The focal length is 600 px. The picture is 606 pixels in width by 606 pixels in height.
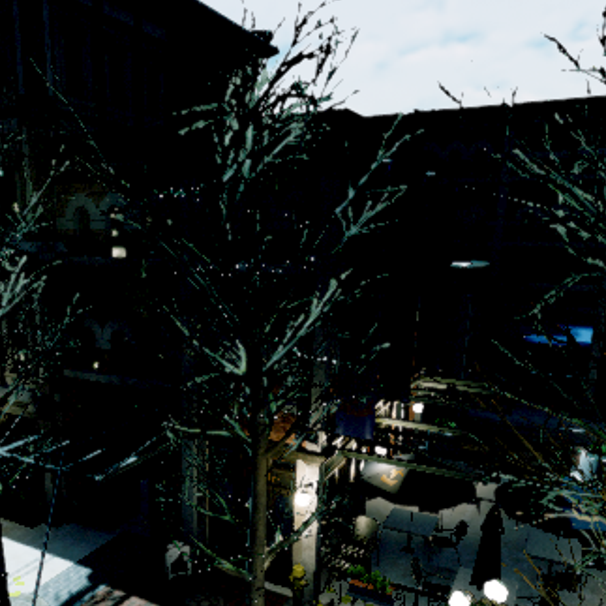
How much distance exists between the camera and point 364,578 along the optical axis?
1164cm

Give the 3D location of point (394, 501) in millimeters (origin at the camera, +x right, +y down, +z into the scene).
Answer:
(2008, 4557, 13510)

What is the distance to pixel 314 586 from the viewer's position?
12290 mm

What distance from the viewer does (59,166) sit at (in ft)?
45.3

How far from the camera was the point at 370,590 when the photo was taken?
37.6ft

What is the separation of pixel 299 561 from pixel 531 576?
5662 millimetres

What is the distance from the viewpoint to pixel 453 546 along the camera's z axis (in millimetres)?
14490

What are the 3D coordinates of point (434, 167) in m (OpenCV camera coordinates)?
(3.83, -3.96, 20.03)

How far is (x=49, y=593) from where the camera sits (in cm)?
1179

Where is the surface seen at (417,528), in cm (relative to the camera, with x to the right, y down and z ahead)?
(270, 552, 1448)

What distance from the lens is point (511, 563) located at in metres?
14.7

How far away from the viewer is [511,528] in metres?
16.6

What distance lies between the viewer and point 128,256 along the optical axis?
13.4 meters

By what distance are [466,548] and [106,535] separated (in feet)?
30.3
